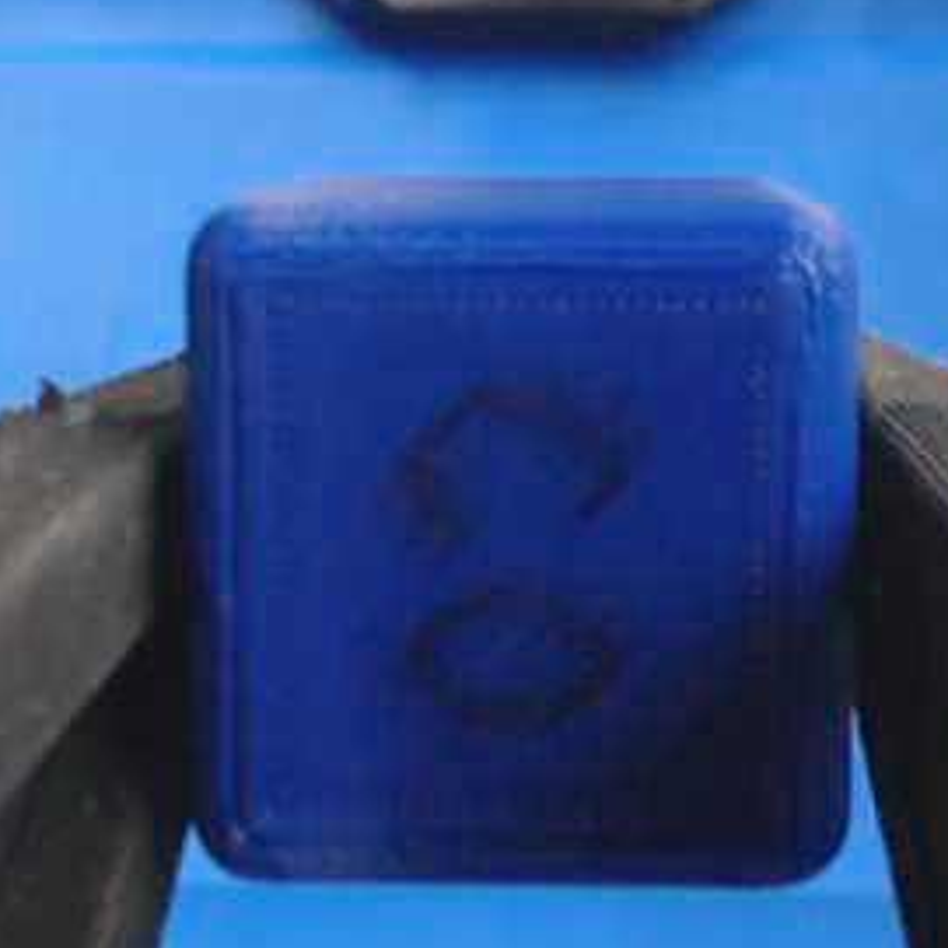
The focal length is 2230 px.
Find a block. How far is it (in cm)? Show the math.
Location: (519, 529)
Opposite edges: (522, 180), (522, 883)
Span in the image = 883 - 180 = 703 px
Physical span ~ 4.2 cm
Depth = focal length * physical span / span in the image = 2230 * 4.2 / 703 = 13.3 cm
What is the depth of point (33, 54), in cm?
64.3
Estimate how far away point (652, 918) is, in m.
0.47
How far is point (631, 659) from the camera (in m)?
0.13
